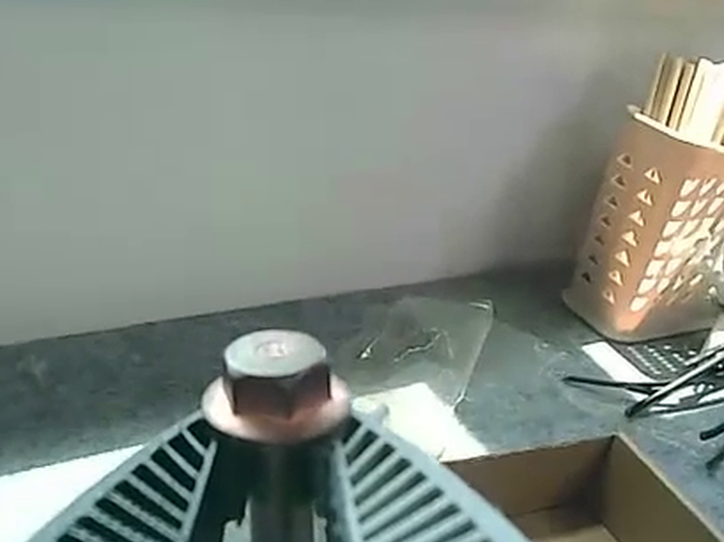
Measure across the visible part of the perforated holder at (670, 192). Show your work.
Physical span ≈ 15.2 cm
Edge pixels: (628, 341), (694, 142)
Span in pixels = sqrt((694 - 628)^2 + (341 - 142)^2) = 210 px
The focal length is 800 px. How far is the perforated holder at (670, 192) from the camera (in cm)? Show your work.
Depth = focal length * physical span / span in pixels = 800 * 15.2 / 210 = 57.9 cm
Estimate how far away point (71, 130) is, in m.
0.444
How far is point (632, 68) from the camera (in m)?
0.607
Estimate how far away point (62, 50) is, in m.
0.419
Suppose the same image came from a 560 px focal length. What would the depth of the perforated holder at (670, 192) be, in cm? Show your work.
Depth = focal length * physical span / span in pixels = 560 * 15.2 / 210 = 40.5 cm
